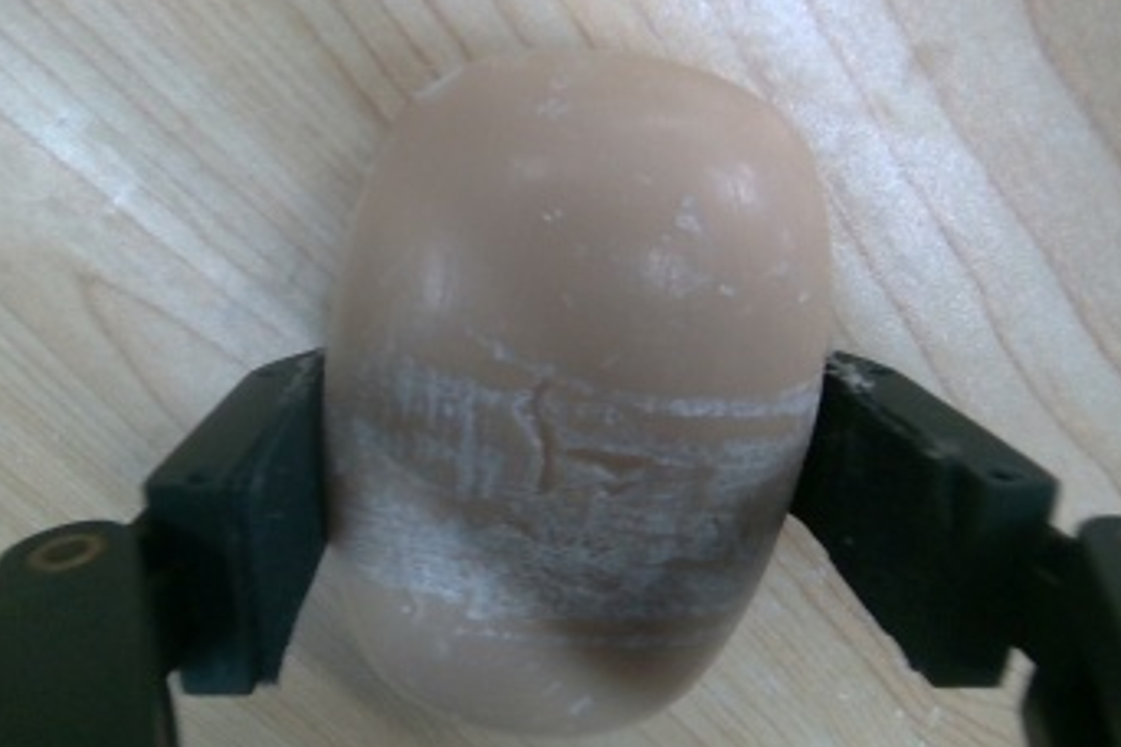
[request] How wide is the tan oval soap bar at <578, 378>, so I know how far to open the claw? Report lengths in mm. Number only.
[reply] 55
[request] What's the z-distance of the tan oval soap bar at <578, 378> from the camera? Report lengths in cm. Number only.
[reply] 7.0
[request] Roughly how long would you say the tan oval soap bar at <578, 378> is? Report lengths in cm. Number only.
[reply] 7.8
